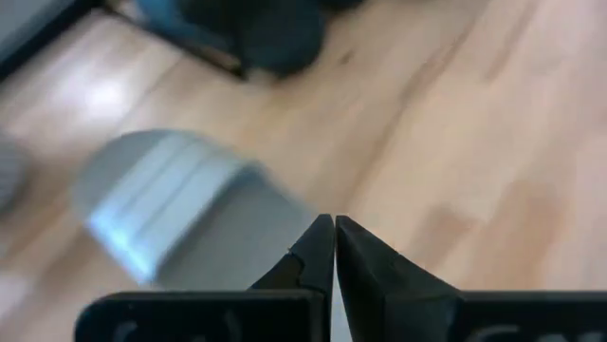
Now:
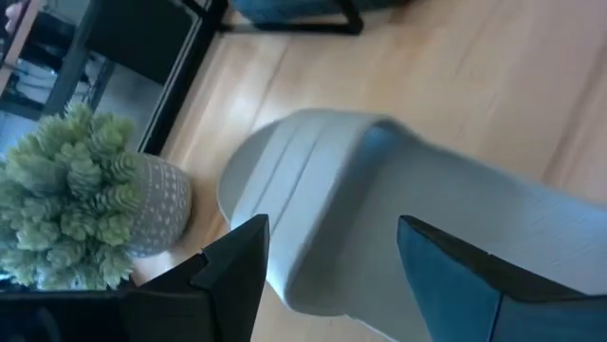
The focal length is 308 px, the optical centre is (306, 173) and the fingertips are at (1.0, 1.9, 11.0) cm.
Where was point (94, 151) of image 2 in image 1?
out of view
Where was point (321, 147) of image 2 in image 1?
[201, 175]
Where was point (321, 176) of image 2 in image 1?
[194, 199]
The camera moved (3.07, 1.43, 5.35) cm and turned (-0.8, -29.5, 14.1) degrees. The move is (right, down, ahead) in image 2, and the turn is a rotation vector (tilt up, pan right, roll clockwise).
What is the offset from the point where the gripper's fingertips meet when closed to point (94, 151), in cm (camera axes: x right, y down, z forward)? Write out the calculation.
Same point in image 1: out of view, so can't triangulate
Estimated depth ~ 22.0 cm
Right of the camera ~ -15.3 cm
Down from the camera ~ -1.6 cm
From the fingertips = (right, down, depth) - fingertips = (-15.3, -1.6, 22.0) - (1.0, 1.9, 11.0) = (-16.3, -3.5, 11.0) cm
Between the fingers? no
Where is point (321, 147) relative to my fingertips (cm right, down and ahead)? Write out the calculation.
Same point in image 1: (201, 175)
Lens distortion: small
Corrected for the turn = (201, 175) rotated by (0.8, 29.5, -14.1) degrees = (365, 176)
Shift in x = 365 - 321 = 44 px
Pixels from centre = 365 - 306 = 59 px
Depth = (focal length * move right - pixels from centre * move ahead) / shift = (308 * 3.07 - 59 * 5.35) / 44 = (945.56 - 315.65) / 44 = 629.91 / 44 = 14.3 cm
Right of the camera = (x - centre x) * depth / focal length = (321 - 306) * 14.3 / 308 = 0.7 cm
Down from the camera = (y - centre y) * depth / focal length = (147 - 173) * 14.3 / 308 = -1.2 cm
From the fingertips = (right, down, depth) - fingertips = (0.7, -1.2, 14.3) - (1.0, 1.9, 11.0) = (-0.3, -3.1, 3.3) cm
Between the fingers? no
